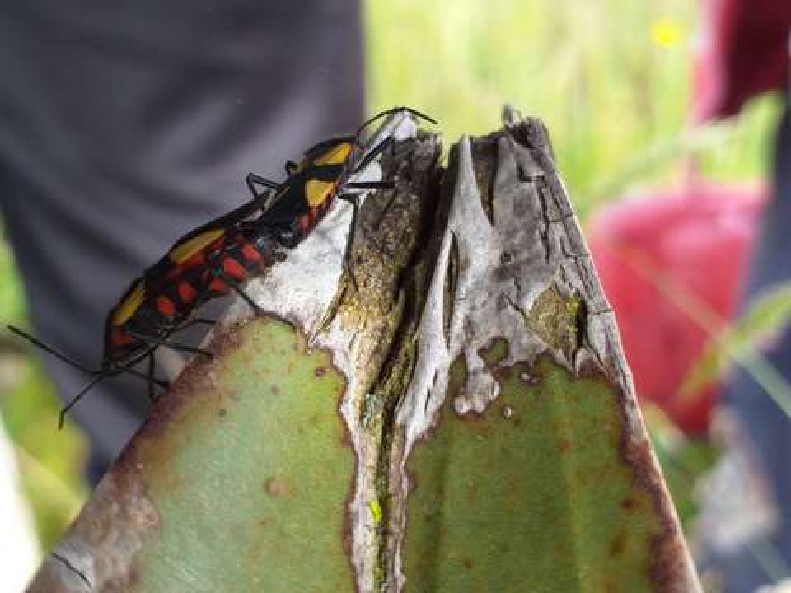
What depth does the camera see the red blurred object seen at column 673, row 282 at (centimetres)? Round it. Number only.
166
